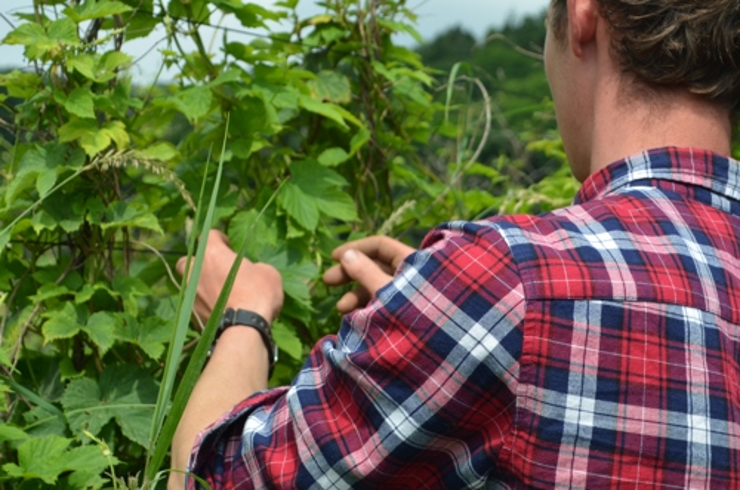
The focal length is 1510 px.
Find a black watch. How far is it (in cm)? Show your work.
Location: (255, 324)
Edge pixels: (224, 311), (277, 353)
Span in the image = sqrt((277 - 224)^2 + (353 - 311)^2) = 68 px
Real span ≈ 6.7 cm
Depth = focal length * real span / span in the image = 1510 * 6.7 / 68 = 148.8 cm
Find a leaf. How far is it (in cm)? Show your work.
Location: (113, 401)
Edge pixels: (62, 404), (156, 400)
Span in the image = sqrt((156 - 62)^2 + (404 - 400)^2) = 94 px
Real span ≈ 9.6 cm
Depth = focal length * real span / span in the image = 1510 * 9.6 / 94 = 154.2 cm
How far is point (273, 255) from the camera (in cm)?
170.6
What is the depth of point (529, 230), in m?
1.252
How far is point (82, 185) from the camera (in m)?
1.590
